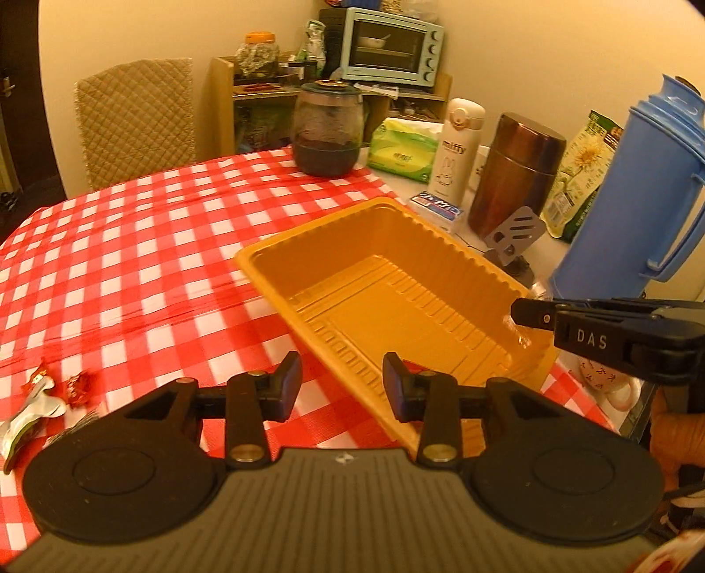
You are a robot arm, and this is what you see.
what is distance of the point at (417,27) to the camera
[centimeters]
98.4

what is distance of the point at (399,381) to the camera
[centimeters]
10.4

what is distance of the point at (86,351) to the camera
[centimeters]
25.5

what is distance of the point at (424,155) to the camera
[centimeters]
57.7

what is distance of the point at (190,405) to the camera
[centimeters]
8.0

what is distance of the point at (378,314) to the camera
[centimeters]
34.5

